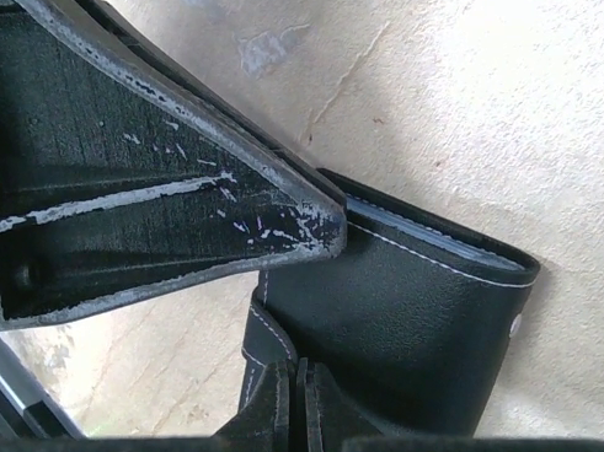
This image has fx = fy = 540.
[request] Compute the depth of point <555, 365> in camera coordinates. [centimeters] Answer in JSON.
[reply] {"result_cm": 13.8}
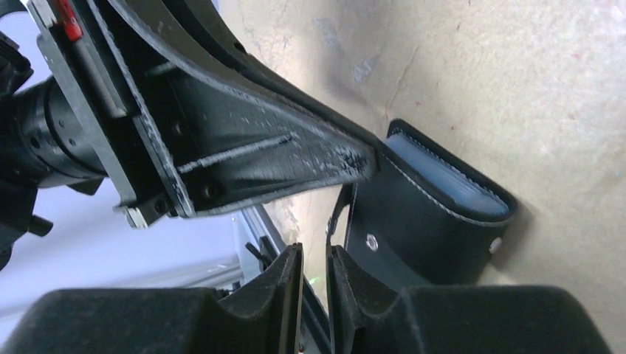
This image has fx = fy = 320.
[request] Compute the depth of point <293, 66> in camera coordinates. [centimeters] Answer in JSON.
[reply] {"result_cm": 25.8}
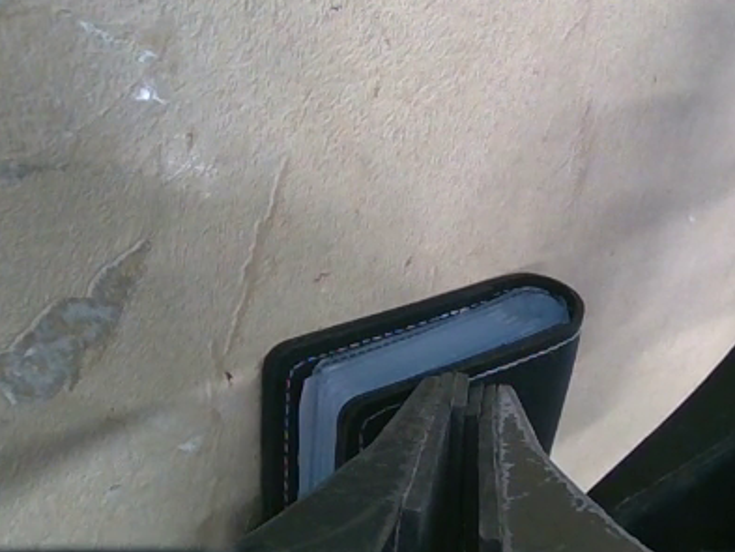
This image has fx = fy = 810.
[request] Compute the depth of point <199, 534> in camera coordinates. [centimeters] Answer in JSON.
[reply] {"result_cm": 16.5}
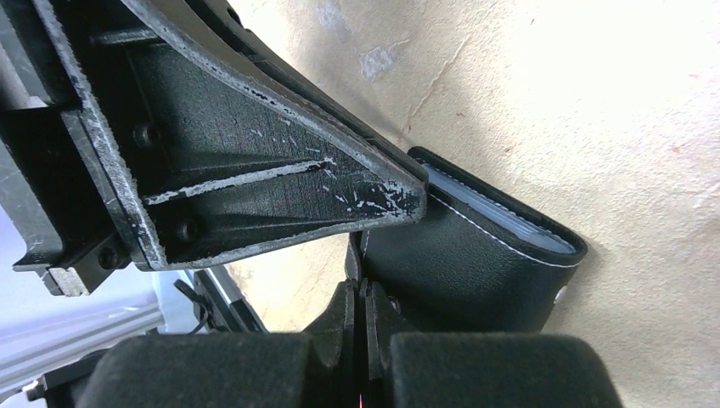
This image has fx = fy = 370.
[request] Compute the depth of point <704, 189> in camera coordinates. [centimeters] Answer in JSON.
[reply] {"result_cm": 8.9}
